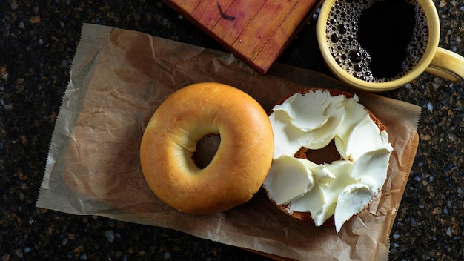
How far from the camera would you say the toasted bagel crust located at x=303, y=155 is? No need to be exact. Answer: roughly 57 centimetres
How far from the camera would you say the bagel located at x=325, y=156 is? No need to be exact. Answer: roughly 58 centimetres
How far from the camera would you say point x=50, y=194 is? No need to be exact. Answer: roughly 58 centimetres
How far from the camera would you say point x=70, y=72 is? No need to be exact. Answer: roughly 58 centimetres
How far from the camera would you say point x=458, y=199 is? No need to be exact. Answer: roughly 59 centimetres
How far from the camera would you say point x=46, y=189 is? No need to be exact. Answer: roughly 58 centimetres
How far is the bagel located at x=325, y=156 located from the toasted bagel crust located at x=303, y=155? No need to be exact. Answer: roughly 2 centimetres
